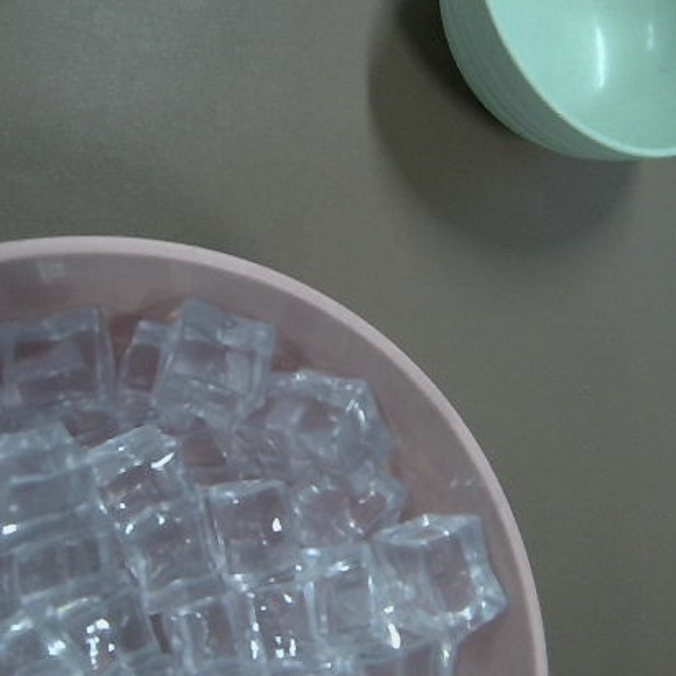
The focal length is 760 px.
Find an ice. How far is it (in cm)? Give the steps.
Position in the image: (444, 592)
Opposite edges: (389, 592), (488, 561)
Size in the image = sqrt((488 - 389)^2 + (592 - 561)^2) = 104 px
True size: about 2.7 cm
Distance = focal length * true size / size in the image = 760 * 2.7 / 104 = 19.7 cm
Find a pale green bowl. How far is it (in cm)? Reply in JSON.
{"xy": [602, 5], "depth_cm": 32.9}
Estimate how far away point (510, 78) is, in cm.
25.3
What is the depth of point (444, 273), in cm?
29.5
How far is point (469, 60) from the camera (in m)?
0.27
